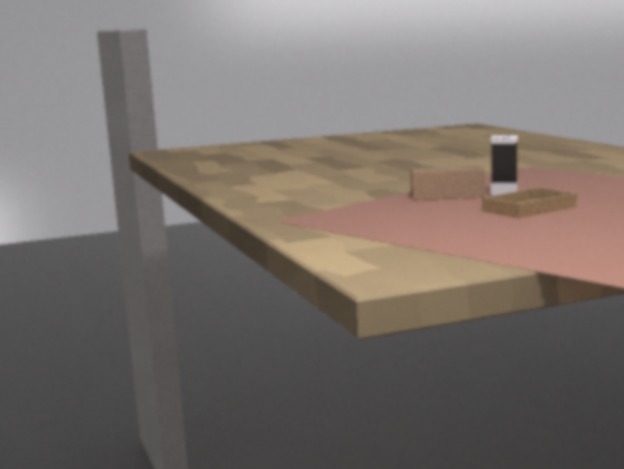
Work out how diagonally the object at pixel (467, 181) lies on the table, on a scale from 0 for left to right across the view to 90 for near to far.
1°
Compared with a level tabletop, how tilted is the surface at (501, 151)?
90°
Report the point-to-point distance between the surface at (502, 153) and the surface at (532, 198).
5.5 centimetres
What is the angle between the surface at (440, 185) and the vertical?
0°
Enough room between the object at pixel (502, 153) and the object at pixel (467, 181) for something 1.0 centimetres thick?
no
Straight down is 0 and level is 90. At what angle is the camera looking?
78°
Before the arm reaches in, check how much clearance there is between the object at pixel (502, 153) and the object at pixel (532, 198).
1.9 centimetres
